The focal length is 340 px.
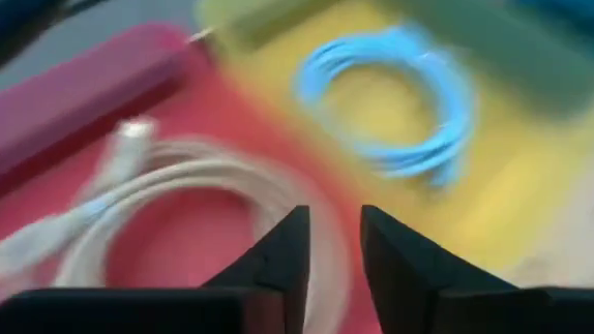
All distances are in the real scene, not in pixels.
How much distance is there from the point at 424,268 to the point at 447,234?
194 mm

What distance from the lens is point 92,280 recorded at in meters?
0.194

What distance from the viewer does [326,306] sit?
8.22 inches

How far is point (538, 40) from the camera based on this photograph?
0.244m

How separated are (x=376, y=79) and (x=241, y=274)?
10.54 inches

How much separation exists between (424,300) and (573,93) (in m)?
0.275

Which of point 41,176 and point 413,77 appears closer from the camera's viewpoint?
point 41,176

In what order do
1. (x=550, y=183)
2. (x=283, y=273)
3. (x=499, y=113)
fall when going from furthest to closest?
(x=499, y=113) → (x=550, y=183) → (x=283, y=273)

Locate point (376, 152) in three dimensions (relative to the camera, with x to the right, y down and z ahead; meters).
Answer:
(0.056, -0.010, 0.236)

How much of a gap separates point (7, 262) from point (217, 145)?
0.140 m

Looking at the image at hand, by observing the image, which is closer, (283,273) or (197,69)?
(283,273)

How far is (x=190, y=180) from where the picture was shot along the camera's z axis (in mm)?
225

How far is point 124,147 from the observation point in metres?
0.217

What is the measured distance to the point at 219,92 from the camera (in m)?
0.280

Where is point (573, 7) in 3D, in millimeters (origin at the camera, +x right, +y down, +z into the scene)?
(309, -178, 361)

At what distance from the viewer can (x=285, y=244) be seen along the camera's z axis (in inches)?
3.00

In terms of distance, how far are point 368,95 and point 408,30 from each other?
7.0 cm

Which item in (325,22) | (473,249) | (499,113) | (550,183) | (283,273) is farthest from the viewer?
(325,22)

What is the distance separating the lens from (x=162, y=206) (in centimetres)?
23.6

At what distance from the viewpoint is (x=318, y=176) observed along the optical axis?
0.251 metres

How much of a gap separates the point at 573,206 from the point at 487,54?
141 mm

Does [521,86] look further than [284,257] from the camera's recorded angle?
Yes

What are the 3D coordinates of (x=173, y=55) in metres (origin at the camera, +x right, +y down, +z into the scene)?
(-0.093, -0.084, 0.254)
